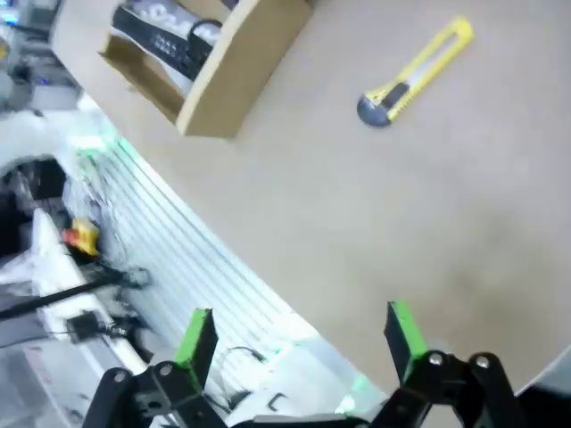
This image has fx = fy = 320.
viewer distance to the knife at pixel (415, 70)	25.9 cm
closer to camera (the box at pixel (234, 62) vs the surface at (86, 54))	The box at pixel (234, 62)
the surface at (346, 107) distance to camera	30.6 cm
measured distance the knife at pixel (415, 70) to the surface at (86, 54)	63.5 cm
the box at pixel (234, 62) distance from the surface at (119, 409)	29.4 cm
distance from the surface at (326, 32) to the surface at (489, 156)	20.5 cm
